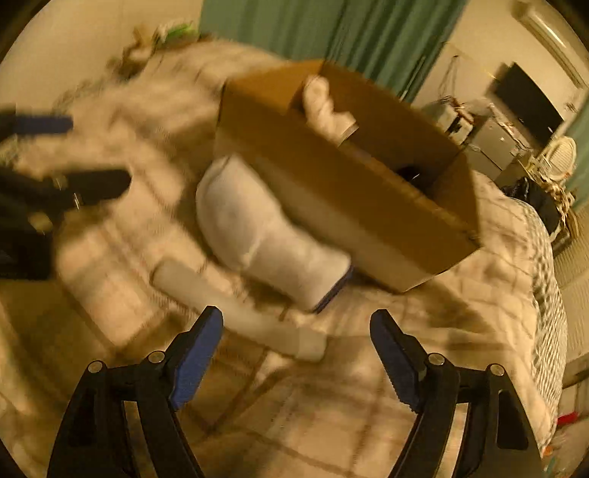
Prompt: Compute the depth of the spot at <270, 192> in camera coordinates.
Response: 17.4 centimeters.

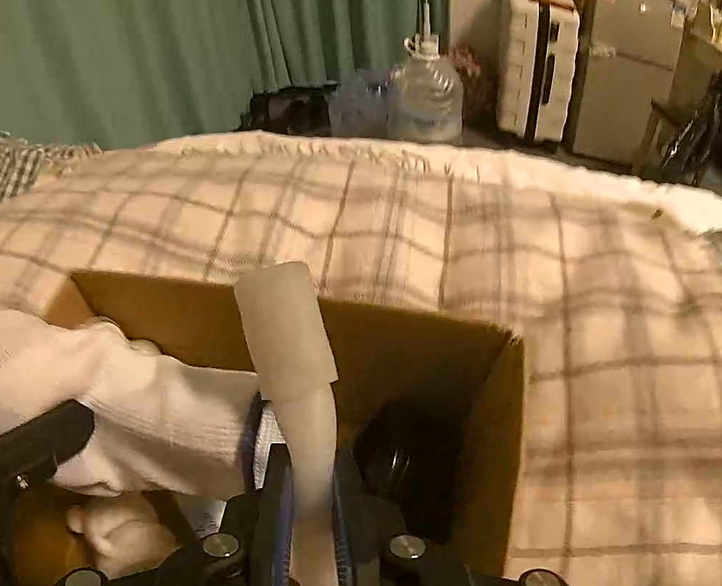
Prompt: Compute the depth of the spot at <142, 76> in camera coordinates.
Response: 116.3 centimeters.

